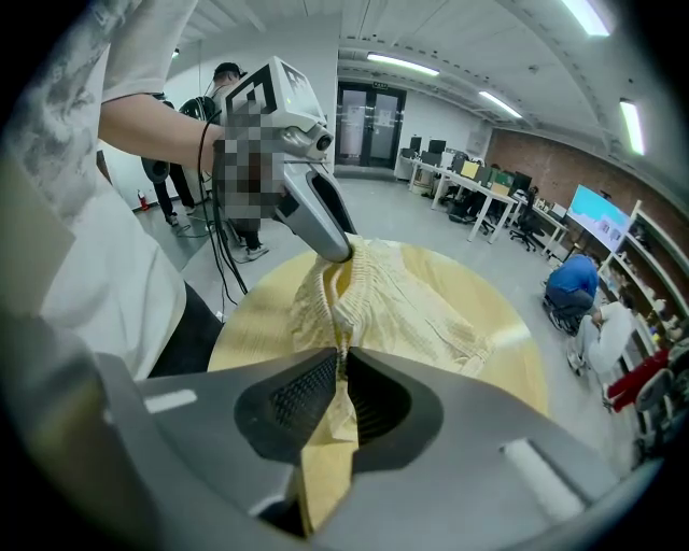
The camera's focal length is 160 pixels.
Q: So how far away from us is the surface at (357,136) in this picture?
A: 12.7 ft, roughly.
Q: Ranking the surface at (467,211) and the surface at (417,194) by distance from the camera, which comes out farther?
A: The surface at (417,194) is the farther one.
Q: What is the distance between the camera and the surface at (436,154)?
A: I'd say 8.1 ft.
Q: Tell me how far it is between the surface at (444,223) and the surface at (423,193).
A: About 5.3 ft, straight-line.
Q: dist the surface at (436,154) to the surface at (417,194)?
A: My estimate is 3.7 ft.
